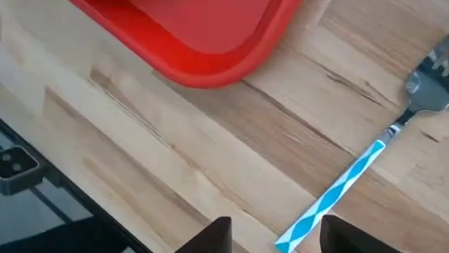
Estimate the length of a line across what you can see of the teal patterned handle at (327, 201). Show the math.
Physical size ≈ 13.1 cm
Opposite edges: (279, 251), (401, 127)
Apparent size = √((401 - 279)² + (251 - 127)²) = 174 px
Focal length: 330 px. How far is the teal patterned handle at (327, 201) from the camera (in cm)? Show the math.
Depth = focal length · physical size / apparent size = 330 · 13.1 / 174 = 24.8 cm
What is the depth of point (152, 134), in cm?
29.5
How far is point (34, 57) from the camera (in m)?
0.33
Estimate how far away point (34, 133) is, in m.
0.38
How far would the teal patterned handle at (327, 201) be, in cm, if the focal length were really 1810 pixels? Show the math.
Depth = focal length · physical size / apparent size = 1810 · 13.1 / 174 = 136.3 cm
